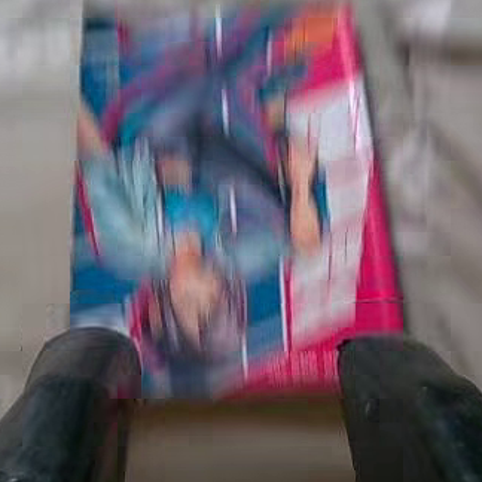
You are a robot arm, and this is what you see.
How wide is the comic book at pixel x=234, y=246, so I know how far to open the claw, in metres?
0.144 m.

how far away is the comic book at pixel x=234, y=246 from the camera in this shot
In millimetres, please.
274 mm.

